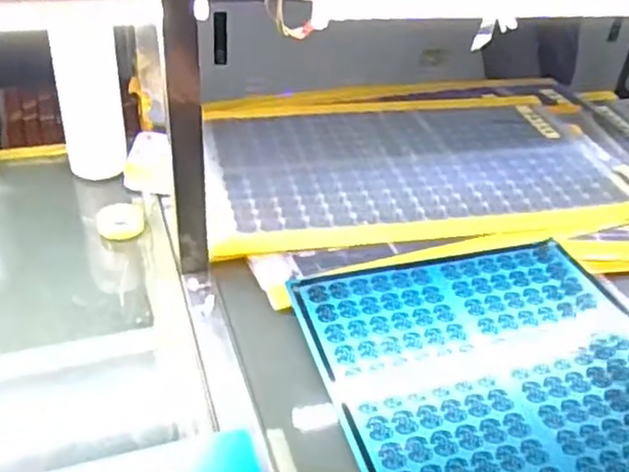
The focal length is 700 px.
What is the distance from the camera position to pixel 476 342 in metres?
0.639

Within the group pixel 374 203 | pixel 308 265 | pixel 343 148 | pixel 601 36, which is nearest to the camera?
pixel 308 265

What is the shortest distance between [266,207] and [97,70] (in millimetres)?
242

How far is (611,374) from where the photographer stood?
612mm

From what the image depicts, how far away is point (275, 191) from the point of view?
808 millimetres

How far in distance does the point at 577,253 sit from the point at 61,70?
0.589 m

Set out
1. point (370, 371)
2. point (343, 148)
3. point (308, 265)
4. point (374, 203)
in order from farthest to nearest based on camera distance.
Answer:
point (343, 148)
point (374, 203)
point (308, 265)
point (370, 371)

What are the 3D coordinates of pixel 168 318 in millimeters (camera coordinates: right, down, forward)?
(-134, 76, 645)

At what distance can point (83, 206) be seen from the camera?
2.746 ft

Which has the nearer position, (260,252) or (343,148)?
(260,252)

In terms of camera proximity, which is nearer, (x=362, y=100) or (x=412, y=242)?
(x=412, y=242)

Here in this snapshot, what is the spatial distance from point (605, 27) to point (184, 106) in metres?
1.837

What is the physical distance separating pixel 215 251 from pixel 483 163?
1.249 ft

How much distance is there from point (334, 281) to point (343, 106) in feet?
1.282

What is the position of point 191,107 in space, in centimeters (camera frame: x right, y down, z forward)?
(-10.6, -11.0, 60.3)

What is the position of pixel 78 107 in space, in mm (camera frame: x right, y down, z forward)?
(-264, -144, 788)

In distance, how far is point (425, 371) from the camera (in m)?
0.608

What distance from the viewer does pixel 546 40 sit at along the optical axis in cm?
188.5

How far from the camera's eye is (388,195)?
0.811 meters

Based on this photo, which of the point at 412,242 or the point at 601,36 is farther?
the point at 601,36

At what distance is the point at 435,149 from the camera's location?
2.996ft

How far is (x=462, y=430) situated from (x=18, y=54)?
25.15 inches

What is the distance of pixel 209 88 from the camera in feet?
5.924
